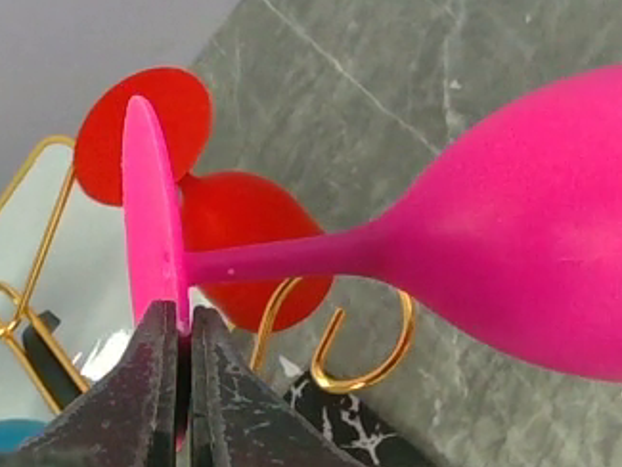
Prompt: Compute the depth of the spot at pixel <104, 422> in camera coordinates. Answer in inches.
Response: 3.4 in

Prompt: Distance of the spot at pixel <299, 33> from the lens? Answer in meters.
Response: 0.709 m

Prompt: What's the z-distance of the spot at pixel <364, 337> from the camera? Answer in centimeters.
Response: 57.0 cm

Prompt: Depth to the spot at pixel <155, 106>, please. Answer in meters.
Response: 0.349 m

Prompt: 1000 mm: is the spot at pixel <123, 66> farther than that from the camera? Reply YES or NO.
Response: NO

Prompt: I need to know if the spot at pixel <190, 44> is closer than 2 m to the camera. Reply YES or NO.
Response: YES

